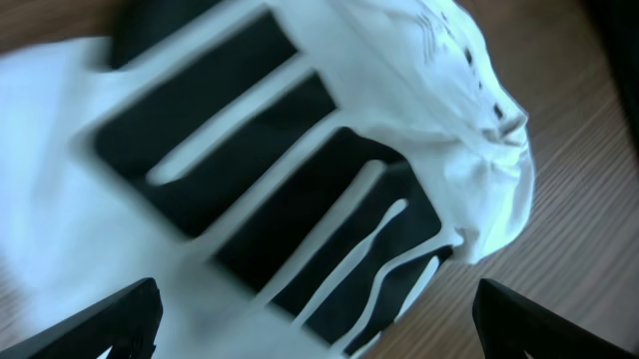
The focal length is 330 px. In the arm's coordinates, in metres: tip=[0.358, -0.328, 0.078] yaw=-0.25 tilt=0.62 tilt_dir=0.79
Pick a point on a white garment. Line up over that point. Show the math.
White garment: at (87, 242)
Spot straight below the gripper: (263, 251)
Gap right in the image: about -0.082 m
Gap up in the image: about 0.007 m
Image right, in the arm's axes = (cos(yaw), sin(yaw)) = (cos(-0.25), sin(-0.25)) = (0.969, -0.247)
Image up, in the arm's axes = (-sin(yaw), cos(yaw)) = (0.247, 0.969)
Move = gap right * image right + gap up * image up = -0.082 * (0.969, -0.247) + 0.007 * (0.247, 0.969) = (-0.078, 0.027) m
Target = tip + move = (0.358, -0.328) + (-0.078, 0.027) = (0.280, -0.301) m
Length of the move = sqrt((-0.078)^2 + 0.027^2) = 0.083 m
Lined up before moving (within 0.02 m)? 0.083 >= 0.02, so no
